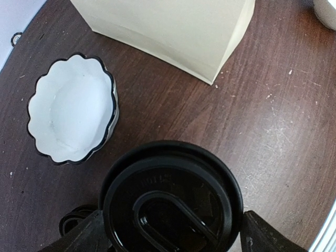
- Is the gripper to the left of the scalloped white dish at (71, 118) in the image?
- no
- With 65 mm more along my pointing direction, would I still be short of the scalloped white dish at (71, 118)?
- yes
